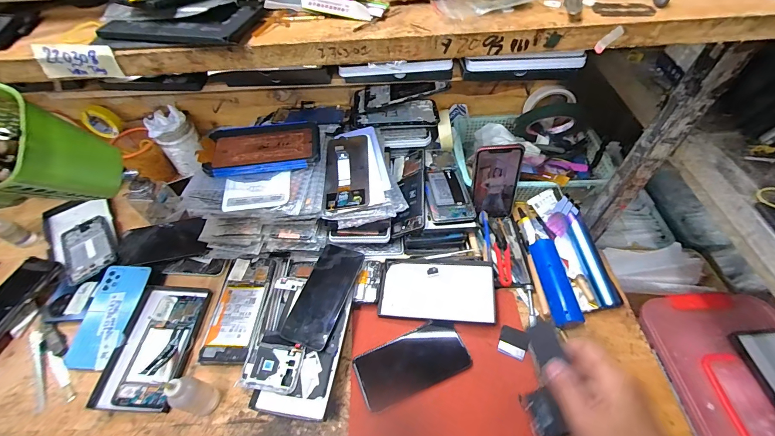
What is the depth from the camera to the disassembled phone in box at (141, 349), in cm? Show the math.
Edges: (174, 287), (126, 411)
Actual size across the view ≈ 19.6 cm
Size in pixels = √((174 − 126)² + (411 − 287)²) = 133 px
Focal length ≈ 330 px
Distance = focal length × actual size ÷ size in pixels = 330 × 19.6 ÷ 133 = 48.6 cm
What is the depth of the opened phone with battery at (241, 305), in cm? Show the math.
Edges: (254, 262), (219, 364)
Actual size across the view ≈ 16.8 cm
Size in pixels = √((254 − 219)² + (364 − 262)²) = 108 px
Distance = focal length × actual size ÷ size in pixels = 330 × 16.8 ÷ 108 = 51.3 cm
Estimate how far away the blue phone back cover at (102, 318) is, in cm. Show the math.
Edges: (132, 266), (82, 370)
Actual size across the view ≈ 18.0 cm
Size in pixels = √((132 − 82)² + (370 − 266)²) = 115 px
Distance = focal length × actual size ÷ size in pixels = 330 × 18.0 ÷ 115 = 51.7 cm
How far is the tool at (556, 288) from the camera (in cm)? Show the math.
Edges: (537, 239), (572, 324)
Actual size across the view ≈ 14.2 cm
Size in pixels = √((572 − 537)² + (324 − 239)²) = 92 px
Distance = focal length × actual size ÷ size in pixels = 330 × 14.2 ÷ 92 = 50.9 cm
